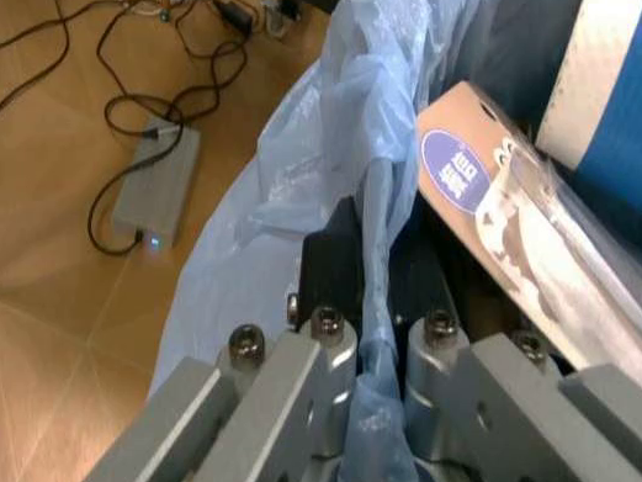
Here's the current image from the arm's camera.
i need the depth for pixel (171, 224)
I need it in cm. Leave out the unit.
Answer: 93.2
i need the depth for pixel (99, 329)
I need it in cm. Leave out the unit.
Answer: 84.1
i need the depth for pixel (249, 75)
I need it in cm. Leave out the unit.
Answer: 124.3
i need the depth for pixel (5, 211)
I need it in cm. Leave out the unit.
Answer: 87.0
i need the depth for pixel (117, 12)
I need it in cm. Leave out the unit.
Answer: 117.8
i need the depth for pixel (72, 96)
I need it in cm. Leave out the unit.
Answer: 102.5
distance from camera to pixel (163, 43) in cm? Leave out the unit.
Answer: 118.5
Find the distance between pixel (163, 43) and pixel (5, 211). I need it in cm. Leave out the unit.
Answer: 54.5
